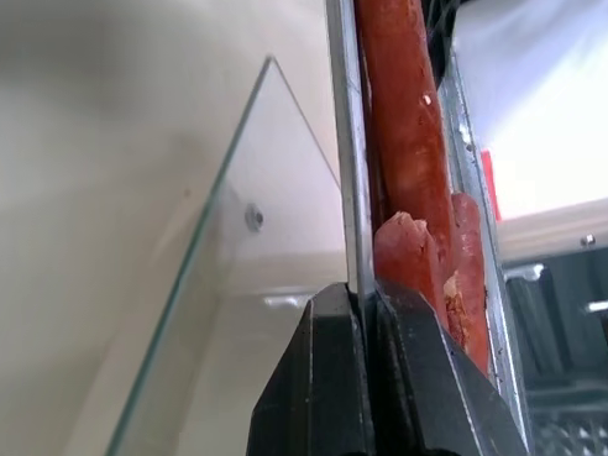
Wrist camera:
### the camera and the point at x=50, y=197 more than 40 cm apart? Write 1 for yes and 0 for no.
0

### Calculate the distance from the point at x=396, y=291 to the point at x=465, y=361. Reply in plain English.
Around 1.9 cm, point to point.

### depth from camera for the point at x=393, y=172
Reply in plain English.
It's 10.6 cm away.

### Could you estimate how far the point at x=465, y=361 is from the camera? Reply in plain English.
I'd estimate 6.6 cm.

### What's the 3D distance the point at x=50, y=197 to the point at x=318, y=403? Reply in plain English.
roughly 15.5 cm

